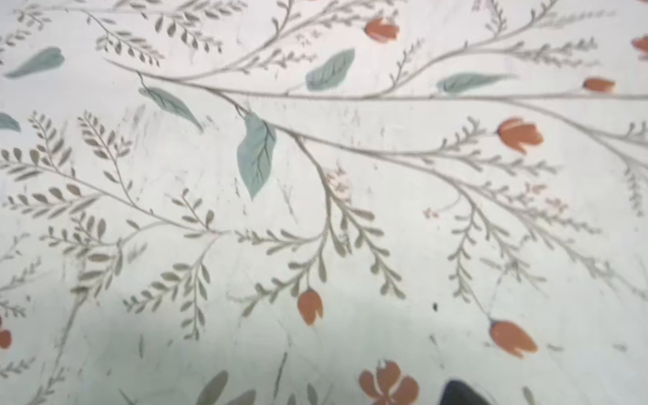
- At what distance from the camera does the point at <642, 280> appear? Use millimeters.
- approximately 166 millimeters
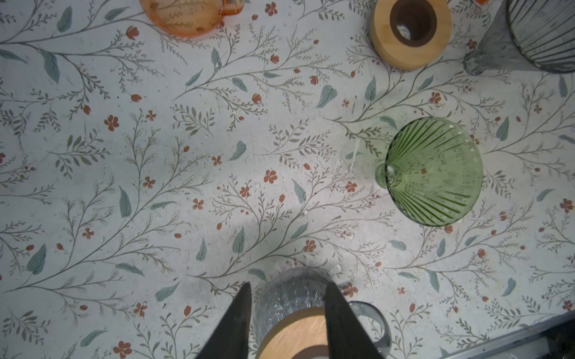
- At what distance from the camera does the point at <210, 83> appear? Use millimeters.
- approximately 250 millimeters
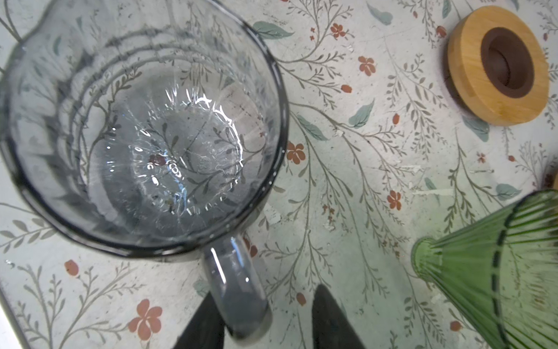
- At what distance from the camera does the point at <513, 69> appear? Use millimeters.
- approximately 229 millimeters
